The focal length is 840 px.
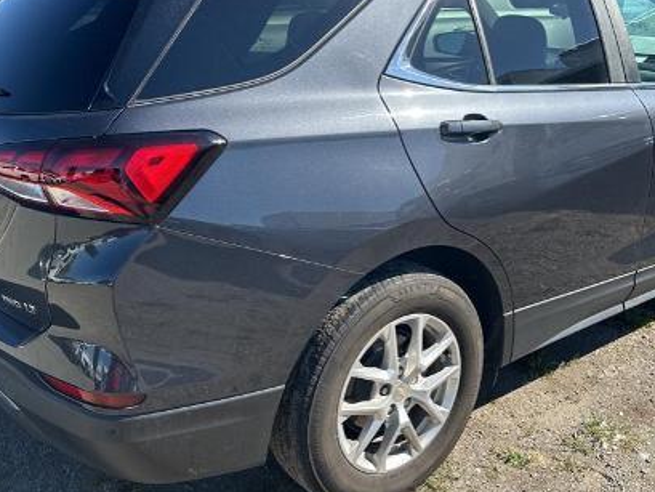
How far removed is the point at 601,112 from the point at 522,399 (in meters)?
1.26

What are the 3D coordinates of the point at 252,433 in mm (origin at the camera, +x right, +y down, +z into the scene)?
(-219, 549, 2518)

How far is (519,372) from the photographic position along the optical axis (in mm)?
3815

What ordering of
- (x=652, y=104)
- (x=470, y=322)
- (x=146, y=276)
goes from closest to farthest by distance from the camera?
(x=146, y=276) < (x=470, y=322) < (x=652, y=104)

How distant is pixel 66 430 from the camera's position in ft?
7.82

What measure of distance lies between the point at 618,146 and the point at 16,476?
2.59m

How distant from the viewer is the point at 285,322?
7.96ft

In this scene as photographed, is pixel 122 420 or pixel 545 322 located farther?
pixel 545 322

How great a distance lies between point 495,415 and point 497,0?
1.66 metres

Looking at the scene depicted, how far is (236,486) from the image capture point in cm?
307

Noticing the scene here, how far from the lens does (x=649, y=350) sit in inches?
157

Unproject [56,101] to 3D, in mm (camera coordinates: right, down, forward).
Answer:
(-747, -400, 2347)

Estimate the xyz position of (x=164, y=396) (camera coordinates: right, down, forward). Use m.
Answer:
(-0.44, 0.41, 2.33)

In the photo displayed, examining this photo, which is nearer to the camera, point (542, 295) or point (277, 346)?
point (277, 346)

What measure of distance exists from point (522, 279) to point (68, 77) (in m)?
1.70

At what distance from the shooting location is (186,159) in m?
2.23

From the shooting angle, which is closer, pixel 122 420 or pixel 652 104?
pixel 122 420

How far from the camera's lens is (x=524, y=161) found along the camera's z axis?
9.50 ft

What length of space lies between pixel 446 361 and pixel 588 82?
127 cm

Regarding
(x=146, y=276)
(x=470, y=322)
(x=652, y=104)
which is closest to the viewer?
(x=146, y=276)

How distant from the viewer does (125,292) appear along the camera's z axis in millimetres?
2196

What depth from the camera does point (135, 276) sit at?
7.20 ft

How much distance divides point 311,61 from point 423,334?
0.98m
